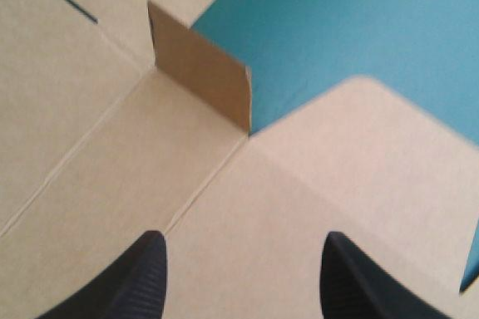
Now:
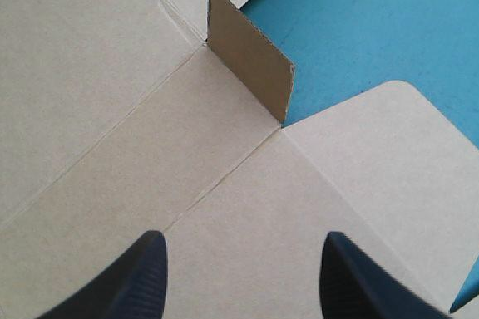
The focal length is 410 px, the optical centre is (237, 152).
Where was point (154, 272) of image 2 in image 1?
on the gripper
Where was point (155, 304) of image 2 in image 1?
on the gripper
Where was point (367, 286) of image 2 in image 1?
on the gripper
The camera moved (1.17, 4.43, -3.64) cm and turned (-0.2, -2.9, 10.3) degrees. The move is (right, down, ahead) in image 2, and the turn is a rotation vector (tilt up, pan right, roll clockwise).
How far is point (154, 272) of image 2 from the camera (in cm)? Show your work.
In image 1: it moves with the camera, so can't triangulate
Depth by eye ≈ 10.5 cm
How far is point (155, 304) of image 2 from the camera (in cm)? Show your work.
In image 1: it moves with the camera, so can't triangulate
Depth by eye ≈ 10.8 cm
